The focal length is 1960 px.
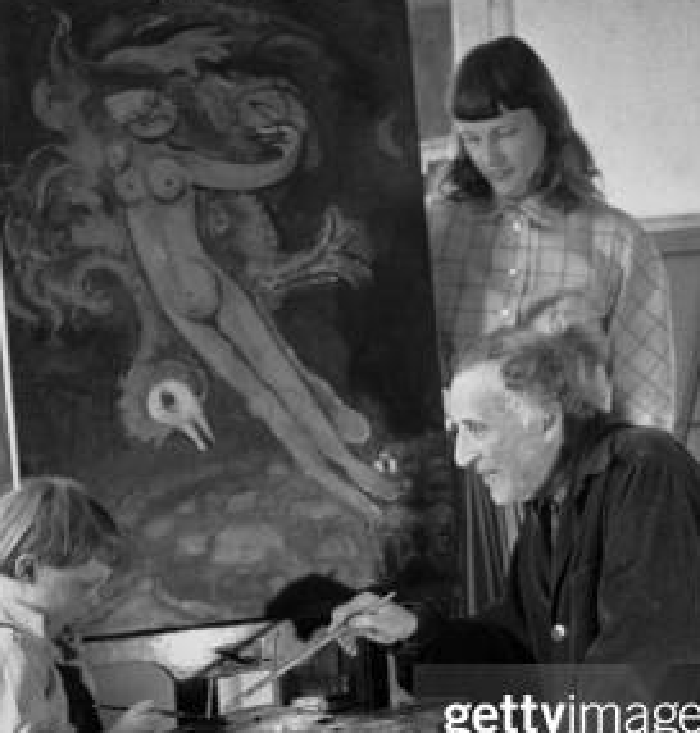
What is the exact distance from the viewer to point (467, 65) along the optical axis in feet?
7.29

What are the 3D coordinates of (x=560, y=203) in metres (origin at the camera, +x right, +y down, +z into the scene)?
(0.23, -0.18, 2.18)

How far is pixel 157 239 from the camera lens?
2.36m

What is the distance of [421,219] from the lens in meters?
2.44

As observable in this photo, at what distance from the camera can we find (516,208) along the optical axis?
7.53ft

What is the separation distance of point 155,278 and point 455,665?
59 cm

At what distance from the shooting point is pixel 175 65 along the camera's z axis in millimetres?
2374

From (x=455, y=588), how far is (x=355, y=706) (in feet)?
0.69

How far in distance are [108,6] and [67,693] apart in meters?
0.81

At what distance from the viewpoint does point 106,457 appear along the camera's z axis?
7.61 ft

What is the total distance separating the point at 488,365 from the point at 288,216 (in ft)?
1.17

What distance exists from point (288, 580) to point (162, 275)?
400mm

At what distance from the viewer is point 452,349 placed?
2436 mm

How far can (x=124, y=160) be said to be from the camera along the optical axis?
236cm

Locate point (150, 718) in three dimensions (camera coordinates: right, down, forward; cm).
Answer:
(-22, 39, 215)

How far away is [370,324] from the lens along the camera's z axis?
95.0 inches

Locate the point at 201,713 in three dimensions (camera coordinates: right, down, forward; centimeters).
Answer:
(-18, 41, 230)

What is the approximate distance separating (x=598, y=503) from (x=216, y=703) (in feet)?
1.82
